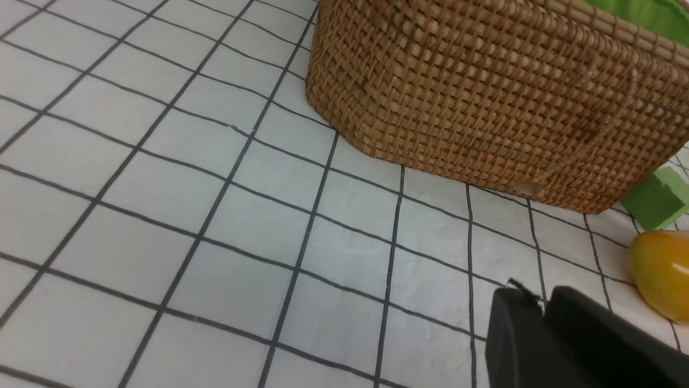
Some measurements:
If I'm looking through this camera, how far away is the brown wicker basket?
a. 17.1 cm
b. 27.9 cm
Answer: b
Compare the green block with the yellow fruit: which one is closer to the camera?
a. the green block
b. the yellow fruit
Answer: b
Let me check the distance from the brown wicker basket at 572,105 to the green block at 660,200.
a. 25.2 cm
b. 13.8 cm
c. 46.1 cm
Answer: b
